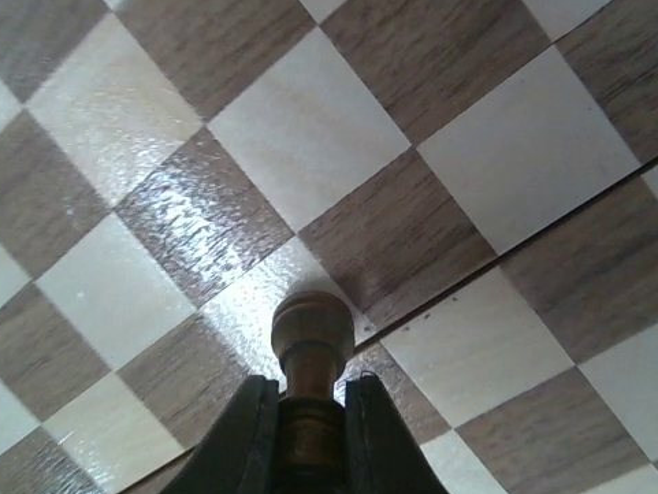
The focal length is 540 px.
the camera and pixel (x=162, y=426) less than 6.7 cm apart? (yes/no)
No
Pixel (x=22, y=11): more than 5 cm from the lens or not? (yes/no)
Yes
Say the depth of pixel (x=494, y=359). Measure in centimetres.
Approx. 11.8 cm
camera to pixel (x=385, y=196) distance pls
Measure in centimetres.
Approx. 10.9 cm
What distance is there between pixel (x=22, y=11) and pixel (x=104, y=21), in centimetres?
Approx. 1.9 cm
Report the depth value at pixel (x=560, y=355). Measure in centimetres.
Approx. 11.6 cm
